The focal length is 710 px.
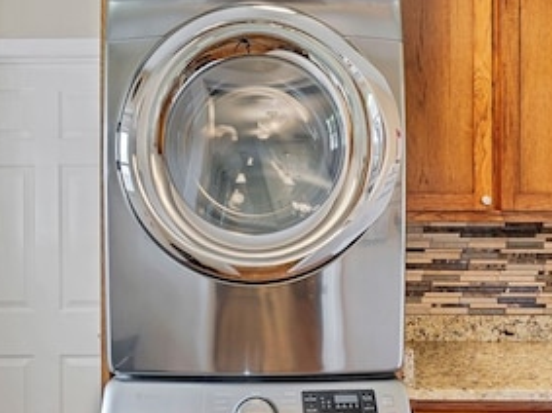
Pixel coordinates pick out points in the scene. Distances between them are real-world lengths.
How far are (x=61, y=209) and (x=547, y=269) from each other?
1848 millimetres

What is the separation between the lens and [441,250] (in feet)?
8.15

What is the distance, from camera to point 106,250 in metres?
1.56

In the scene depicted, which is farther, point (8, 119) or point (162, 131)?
point (8, 119)

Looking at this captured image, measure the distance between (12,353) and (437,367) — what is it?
1707 mm

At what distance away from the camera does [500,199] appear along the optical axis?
2204 millimetres

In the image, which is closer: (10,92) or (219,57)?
(219,57)

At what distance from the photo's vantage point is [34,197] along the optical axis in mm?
2830

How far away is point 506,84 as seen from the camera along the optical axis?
7.25ft

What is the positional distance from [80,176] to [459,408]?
1.74 meters

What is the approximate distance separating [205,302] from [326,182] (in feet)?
1.23

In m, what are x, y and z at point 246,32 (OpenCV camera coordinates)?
(-0.06, -0.37, 1.53)

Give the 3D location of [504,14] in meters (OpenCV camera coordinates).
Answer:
(0.70, -0.59, 2.22)

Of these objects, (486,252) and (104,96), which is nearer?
(104,96)

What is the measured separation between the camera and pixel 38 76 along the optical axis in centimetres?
283

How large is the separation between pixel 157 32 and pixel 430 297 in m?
1.40

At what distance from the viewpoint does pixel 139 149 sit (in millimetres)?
1499

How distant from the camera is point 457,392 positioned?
1.79 meters

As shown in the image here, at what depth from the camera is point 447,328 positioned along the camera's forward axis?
2.46 metres

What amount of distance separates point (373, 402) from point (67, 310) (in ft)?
5.48

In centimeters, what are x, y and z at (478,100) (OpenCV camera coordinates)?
(62, -32, 220)
